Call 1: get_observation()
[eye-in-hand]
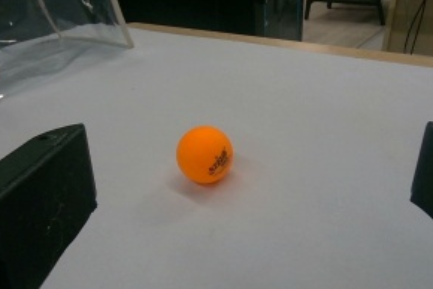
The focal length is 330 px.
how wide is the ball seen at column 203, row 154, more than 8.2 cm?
no
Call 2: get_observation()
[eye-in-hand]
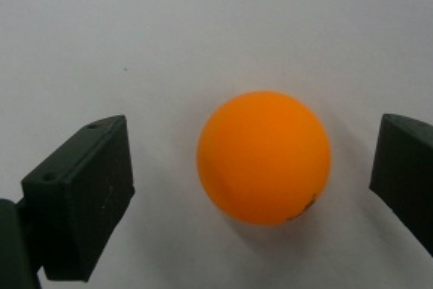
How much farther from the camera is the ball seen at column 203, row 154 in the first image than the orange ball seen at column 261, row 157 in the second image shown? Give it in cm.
12.8 cm
